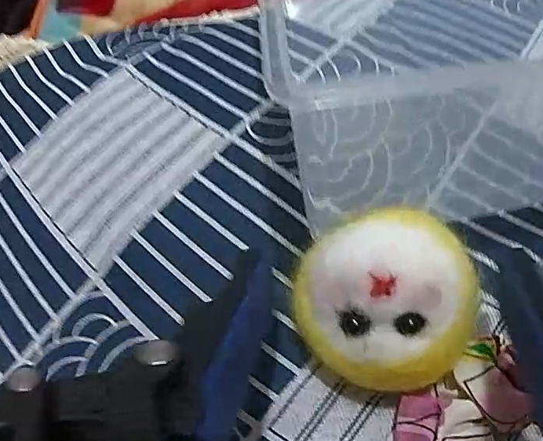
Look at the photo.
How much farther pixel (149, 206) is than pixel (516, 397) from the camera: 6.2 cm.
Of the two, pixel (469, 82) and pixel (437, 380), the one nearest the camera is pixel (469, 82).
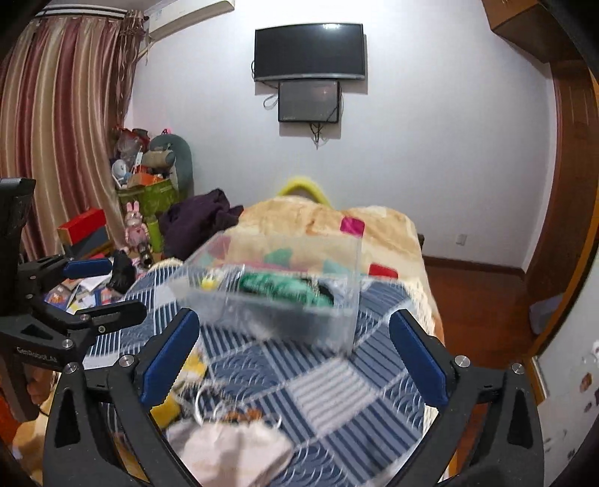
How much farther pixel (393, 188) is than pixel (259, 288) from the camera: 114.9 cm.
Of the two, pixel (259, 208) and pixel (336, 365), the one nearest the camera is pixel (336, 365).
